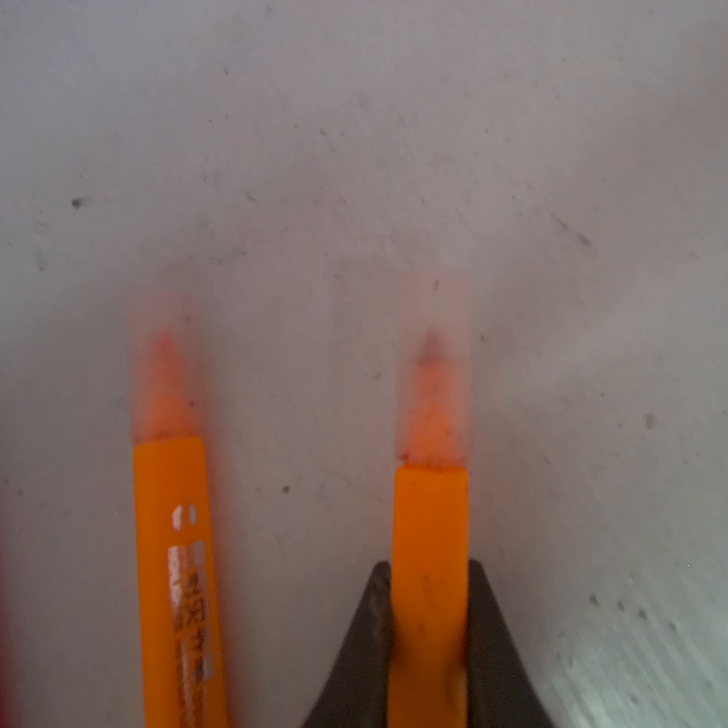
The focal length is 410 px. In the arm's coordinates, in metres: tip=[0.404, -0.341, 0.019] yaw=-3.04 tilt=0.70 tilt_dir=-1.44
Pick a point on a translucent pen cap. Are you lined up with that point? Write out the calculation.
Translucent pen cap: at (437, 355)
Spot straight below the gripper: (420, 592)
Error right in the image ≈ 0.004 m
Error up in the image ≈ 0.053 m
Image right, in the arm's axes = (cos(yaw), sin(yaw)) = (cos(-3.04), sin(-3.04)) = (-0.995, -0.101)
Image up, in the arm's axes = (-sin(yaw), cos(yaw)) = (0.101, -0.995)
Move = error right * image right + error up * image up = 0.004 * (-0.995, -0.101) + 0.053 * (0.101, -0.995) = (0.001, -0.053) m
Target = tip + move = (0.404, -0.341) + (0.001, -0.053) = (0.405, -0.394) m
Length of the move = sqrt(0.001^2 + (-0.053)^2) = 0.053 m
Lined up (within 0.02 m)? 0.053 >= 0.02, so no
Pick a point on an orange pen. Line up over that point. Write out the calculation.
Orange pen: at (182, 663)
Spot straight below the gripper: (420, 592)
Error right in the image ≈ -0.051 m
Error up in the image ≈ -0.012 m
Image right, in the arm's axes = (cos(yaw), sin(yaw)) = (cos(-3.04), sin(-3.04)) = (-0.995, -0.101)
Image up, in the arm's axes = (-sin(yaw), cos(yaw)) = (0.101, -0.995)
Move = error right * image right + error up * image up = -0.051 * (-0.995, -0.101) + (-0.012) * (0.101, -0.995) = (0.050, 0.017) m
Target = tip + move = (0.404, -0.341) + (0.050, 0.017) = (0.454, -0.324) m
Length of the move = sqrt(0.050^2 + 0.017^2) = 0.053 m
Lined up to begin with (within 0.02 m)? 0.053 >= 0.02, so no
